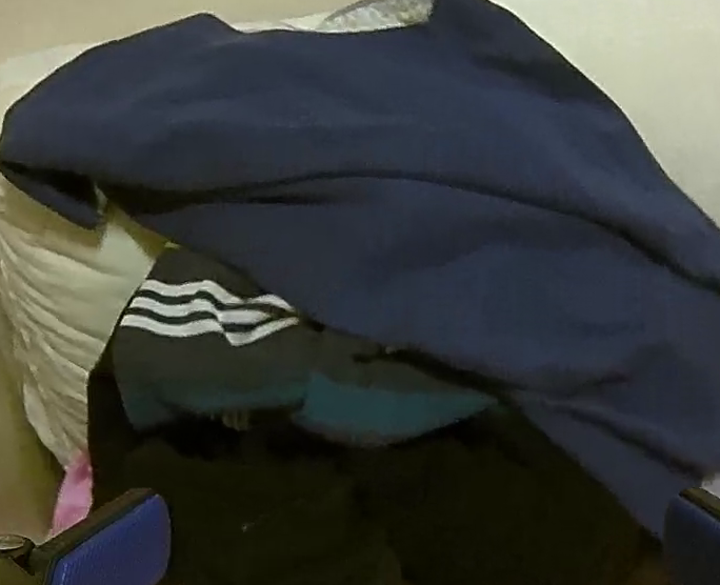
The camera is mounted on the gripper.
Is the spot at pixel (266, 282) at less than 100 cm from the camera? yes
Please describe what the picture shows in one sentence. A navy piece of fabric lies draped over dark clothing with white stripes and a teal section, with pale fabric behind it and the blue pads of a gripper at the lower corners.
For the navy garment seen at (413, 200) and the spot seen at (676, 84), which is farther from the camera? Reply in plain English. The spot seen at (676, 84) is deeper.
Report the depth value at the spot at pixel (577, 389). [centimeters] Reply in plain English. I'd estimate 58.5 cm.
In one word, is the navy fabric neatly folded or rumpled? Rumpled
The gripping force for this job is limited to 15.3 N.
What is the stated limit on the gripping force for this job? 15.3 N
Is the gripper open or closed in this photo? The gripper is open.
